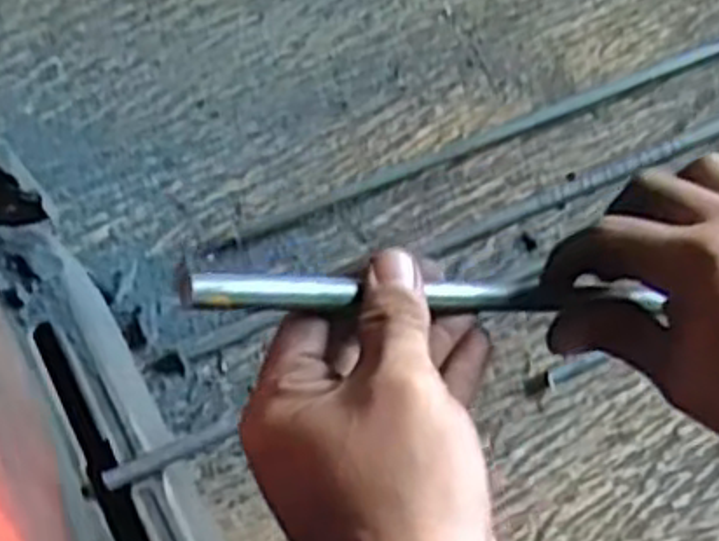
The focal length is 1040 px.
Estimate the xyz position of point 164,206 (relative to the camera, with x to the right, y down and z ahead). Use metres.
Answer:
(-0.149, -0.049, 0.804)

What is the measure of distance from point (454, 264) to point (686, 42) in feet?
0.92

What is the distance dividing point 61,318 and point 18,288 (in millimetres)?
39

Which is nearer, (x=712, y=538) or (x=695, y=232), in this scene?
(x=695, y=232)

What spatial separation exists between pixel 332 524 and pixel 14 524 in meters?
0.09

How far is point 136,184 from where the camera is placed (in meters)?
0.82

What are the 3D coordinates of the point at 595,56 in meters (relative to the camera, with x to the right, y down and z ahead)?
(0.193, -0.175, 0.842)

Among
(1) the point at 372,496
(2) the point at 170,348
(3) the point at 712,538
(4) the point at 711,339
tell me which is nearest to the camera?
(1) the point at 372,496

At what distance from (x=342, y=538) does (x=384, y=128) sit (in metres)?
0.56

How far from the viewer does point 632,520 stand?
652 mm

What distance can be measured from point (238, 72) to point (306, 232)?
0.566 feet

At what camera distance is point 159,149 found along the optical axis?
83.3 cm

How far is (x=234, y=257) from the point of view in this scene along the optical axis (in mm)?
777

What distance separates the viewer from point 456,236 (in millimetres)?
766

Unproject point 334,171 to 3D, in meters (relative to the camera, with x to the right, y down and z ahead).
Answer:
(-0.019, -0.077, 0.809)

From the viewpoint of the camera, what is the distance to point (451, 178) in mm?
794

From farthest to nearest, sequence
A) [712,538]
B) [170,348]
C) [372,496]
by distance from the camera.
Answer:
[170,348]
[712,538]
[372,496]

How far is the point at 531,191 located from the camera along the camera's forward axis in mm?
779

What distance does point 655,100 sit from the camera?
2.666 feet

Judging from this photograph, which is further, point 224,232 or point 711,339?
point 224,232

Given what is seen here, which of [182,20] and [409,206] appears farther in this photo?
[182,20]

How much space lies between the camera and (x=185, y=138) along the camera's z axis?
0.84 meters

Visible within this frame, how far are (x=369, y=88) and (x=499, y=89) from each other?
0.349 ft
